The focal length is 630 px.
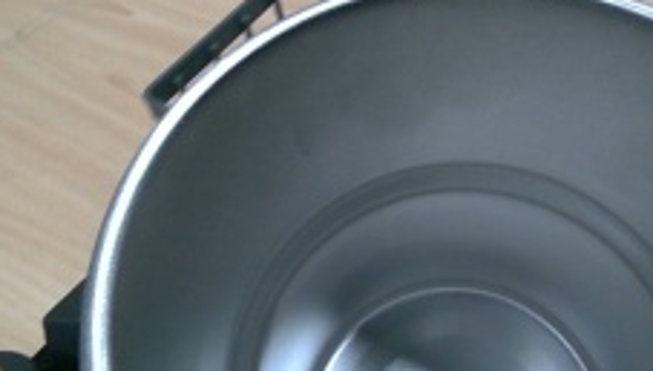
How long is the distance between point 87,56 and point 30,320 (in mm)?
186

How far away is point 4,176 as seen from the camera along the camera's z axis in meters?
0.362

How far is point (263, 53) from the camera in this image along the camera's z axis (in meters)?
0.069

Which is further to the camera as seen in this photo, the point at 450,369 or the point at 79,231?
the point at 79,231

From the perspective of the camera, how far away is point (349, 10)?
0.070 metres

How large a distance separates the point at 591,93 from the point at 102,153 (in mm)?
327

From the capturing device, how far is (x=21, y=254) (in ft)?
1.069

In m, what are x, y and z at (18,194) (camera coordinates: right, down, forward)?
(-0.160, 0.005, 0.352)

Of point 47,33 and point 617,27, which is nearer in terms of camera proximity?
point 617,27

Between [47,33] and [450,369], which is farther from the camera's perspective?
[47,33]

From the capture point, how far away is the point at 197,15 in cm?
43.0

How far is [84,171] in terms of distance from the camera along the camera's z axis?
1.163 ft

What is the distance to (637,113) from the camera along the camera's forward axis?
69 mm

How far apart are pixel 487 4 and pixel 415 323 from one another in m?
0.053

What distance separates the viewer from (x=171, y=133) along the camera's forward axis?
0.212ft

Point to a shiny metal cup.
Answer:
(510, 280)

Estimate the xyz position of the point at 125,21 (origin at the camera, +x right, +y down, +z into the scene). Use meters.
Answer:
(-0.132, -0.109, 0.439)

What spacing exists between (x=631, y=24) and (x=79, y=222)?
311mm
